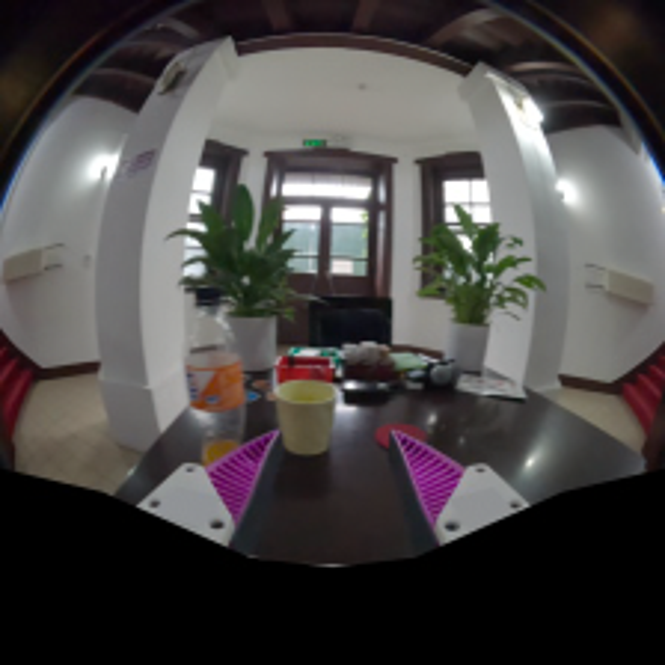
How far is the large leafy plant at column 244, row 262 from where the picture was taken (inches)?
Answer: 24.4
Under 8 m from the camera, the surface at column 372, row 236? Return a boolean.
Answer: true
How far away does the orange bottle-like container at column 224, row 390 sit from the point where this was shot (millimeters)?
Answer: 230
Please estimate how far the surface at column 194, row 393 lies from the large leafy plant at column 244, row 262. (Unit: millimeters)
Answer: 469
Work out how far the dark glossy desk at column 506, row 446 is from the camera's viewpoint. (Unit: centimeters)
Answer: 34.5
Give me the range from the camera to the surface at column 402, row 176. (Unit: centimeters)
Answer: 316.5
